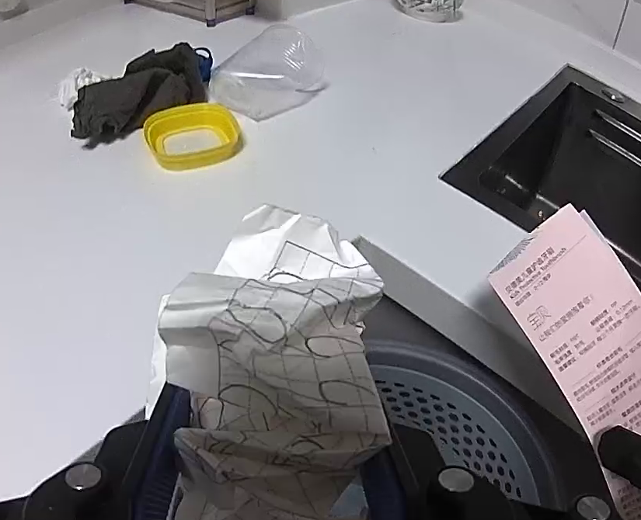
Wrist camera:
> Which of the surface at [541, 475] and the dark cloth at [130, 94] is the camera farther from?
The dark cloth at [130, 94].
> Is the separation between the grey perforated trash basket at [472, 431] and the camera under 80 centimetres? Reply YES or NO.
YES.
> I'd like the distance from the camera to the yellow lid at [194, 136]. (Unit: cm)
37.0 centimetres.
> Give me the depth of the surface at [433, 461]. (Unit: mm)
83 millimetres.
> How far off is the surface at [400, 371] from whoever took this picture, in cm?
33.2 centimetres.
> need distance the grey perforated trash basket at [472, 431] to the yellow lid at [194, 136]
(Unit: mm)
320 millimetres.
